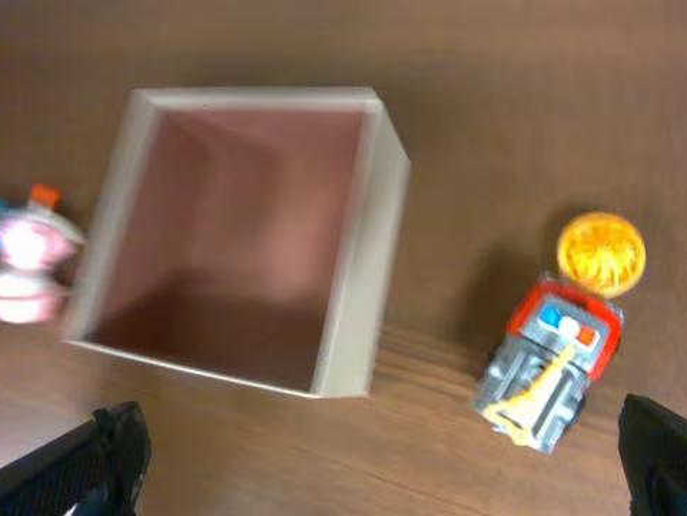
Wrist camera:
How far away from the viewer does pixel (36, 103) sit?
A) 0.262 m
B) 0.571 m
B
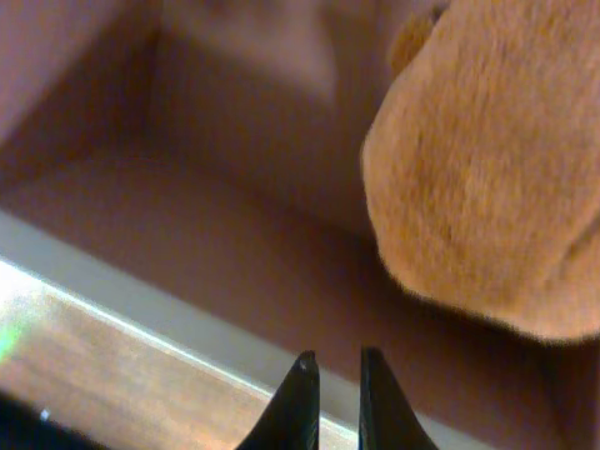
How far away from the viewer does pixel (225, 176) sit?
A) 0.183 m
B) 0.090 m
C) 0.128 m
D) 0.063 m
A
